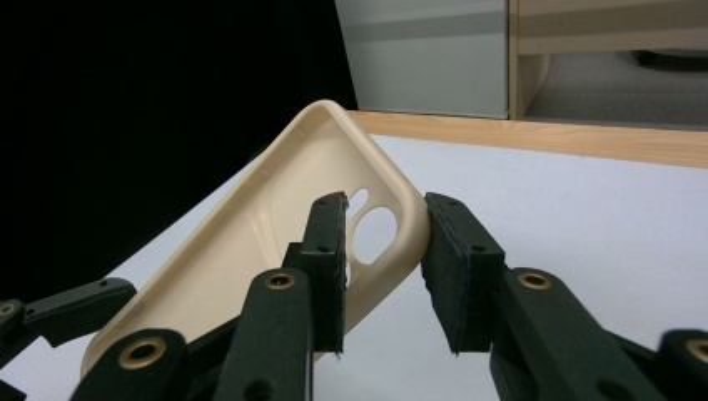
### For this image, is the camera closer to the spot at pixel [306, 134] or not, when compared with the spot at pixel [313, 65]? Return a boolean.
True

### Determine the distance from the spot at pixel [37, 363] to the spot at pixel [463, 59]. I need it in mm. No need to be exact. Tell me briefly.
I get 1495 mm.

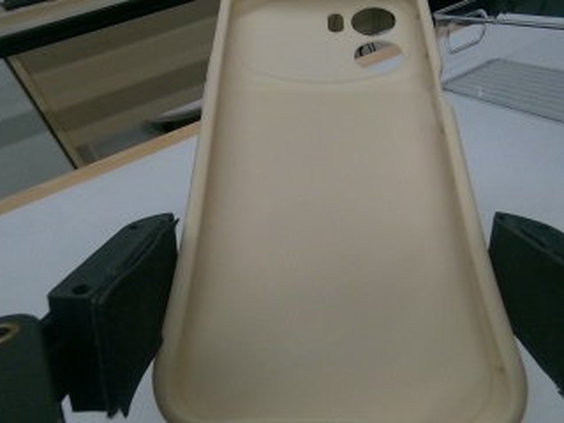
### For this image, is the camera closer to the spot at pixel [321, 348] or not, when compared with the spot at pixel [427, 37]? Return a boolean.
True

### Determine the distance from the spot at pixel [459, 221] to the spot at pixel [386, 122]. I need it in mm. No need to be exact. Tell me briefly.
I get 40 mm.

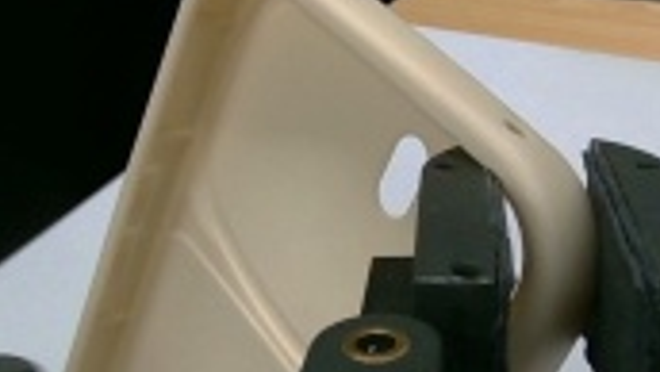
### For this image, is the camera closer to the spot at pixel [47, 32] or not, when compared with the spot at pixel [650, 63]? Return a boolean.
False

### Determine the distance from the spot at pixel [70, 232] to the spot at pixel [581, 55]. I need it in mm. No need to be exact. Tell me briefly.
I get 303 mm.

